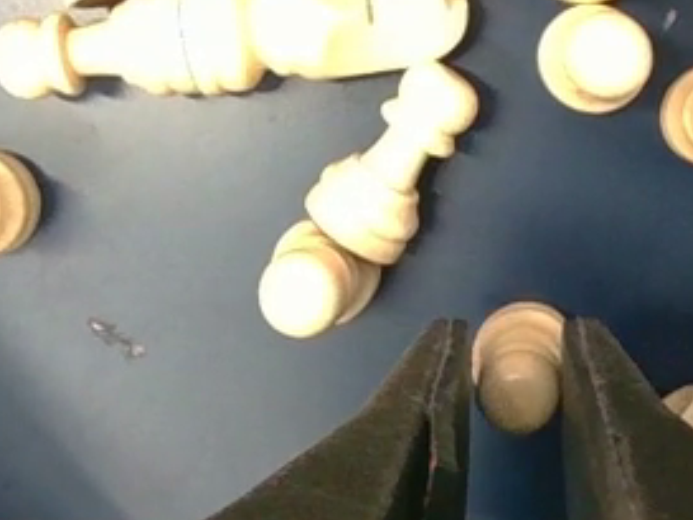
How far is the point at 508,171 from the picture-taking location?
6.45 inches

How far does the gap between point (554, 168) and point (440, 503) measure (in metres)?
0.08

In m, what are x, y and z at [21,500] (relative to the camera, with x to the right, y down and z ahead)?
(-0.049, 0.037, 0.182)

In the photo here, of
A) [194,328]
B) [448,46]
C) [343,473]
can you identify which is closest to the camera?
[343,473]

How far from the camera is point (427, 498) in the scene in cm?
9.5

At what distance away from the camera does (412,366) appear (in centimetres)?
12.2

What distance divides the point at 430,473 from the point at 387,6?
0.244ft

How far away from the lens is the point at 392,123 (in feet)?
0.51

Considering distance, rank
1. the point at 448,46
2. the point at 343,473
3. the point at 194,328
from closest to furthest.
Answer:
the point at 343,473
the point at 448,46
the point at 194,328

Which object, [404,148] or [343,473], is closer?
[343,473]

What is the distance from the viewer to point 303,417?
0.570 feet

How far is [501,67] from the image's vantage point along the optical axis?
0.16 meters

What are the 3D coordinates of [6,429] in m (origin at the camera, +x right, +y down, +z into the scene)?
(-0.051, 0.026, 0.181)

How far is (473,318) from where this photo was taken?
16.8 cm

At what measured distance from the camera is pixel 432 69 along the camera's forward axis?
15.2cm

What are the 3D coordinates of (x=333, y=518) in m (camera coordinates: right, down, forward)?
(-0.001, 0.019, 0.082)

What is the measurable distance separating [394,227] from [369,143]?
1.8 centimetres

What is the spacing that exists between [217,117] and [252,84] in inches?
0.51

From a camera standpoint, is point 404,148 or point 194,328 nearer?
point 404,148

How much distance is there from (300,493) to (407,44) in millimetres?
80

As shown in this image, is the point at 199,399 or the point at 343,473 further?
the point at 199,399

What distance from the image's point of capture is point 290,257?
0.510 feet
